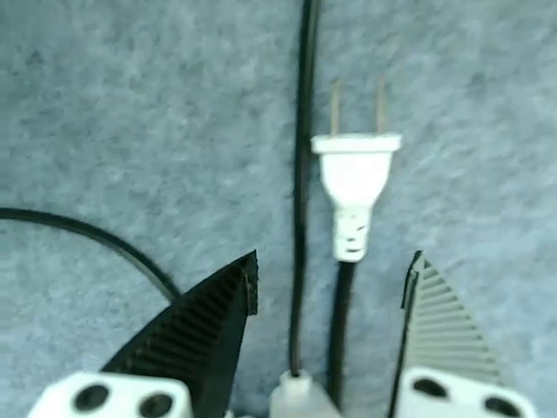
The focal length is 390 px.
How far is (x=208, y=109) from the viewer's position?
0.12 metres

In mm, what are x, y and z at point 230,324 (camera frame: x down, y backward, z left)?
(30, -103, 13)

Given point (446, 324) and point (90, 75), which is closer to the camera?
point (446, 324)

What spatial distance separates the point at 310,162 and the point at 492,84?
0.06m

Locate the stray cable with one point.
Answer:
(302,174)

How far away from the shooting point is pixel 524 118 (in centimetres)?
11.2

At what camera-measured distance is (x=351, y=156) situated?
104 mm

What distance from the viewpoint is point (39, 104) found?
0.13 metres

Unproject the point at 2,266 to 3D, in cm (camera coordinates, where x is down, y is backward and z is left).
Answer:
(2.1, -14.5, 10.2)

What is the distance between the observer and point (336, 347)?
13.4cm

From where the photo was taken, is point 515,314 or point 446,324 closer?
point 446,324

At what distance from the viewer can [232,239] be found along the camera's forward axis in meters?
0.13

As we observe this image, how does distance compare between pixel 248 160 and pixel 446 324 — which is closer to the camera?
pixel 446 324

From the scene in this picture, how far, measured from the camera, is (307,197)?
0.403ft

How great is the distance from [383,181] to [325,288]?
4.4 cm

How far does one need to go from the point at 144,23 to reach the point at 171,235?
66 millimetres

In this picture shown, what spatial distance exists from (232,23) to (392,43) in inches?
1.81

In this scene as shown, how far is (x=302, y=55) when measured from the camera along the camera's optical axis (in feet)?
0.36
